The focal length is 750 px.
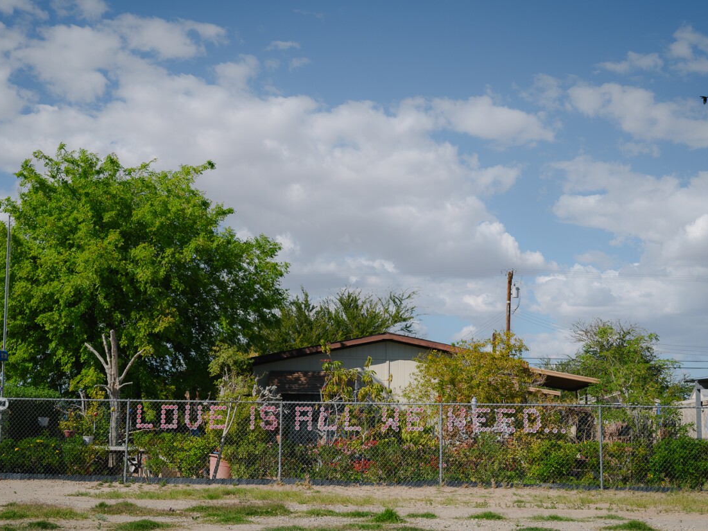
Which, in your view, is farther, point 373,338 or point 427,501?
point 373,338

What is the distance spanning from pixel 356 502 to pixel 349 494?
3.72ft

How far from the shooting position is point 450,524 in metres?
10.9

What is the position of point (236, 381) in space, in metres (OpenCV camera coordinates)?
(-2.95, 2.90, 18.89)

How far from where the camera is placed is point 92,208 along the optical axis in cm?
2381

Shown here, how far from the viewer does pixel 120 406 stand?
61.7 feet

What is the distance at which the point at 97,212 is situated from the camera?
2390cm

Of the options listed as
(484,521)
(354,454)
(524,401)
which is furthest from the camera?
(524,401)

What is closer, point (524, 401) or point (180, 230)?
point (524, 401)

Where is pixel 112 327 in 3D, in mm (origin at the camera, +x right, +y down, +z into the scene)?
(-7693, 1986, 23967)

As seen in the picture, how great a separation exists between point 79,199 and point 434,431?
14882 mm

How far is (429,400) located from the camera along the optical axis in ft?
64.6

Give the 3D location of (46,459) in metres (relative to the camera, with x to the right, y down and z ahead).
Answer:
(-6.53, 4.12, 15.95)

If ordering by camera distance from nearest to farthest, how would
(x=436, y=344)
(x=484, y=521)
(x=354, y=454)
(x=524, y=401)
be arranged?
(x=484, y=521), (x=354, y=454), (x=524, y=401), (x=436, y=344)

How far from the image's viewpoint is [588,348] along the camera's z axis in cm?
4183

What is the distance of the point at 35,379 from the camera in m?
25.6

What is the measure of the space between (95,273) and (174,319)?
270 centimetres

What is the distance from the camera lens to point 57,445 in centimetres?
1624

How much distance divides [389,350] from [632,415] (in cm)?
854

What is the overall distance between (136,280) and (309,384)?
245 inches

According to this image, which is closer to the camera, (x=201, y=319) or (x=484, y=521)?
(x=484, y=521)

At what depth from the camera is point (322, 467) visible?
15.8 meters

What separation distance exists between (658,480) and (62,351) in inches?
695
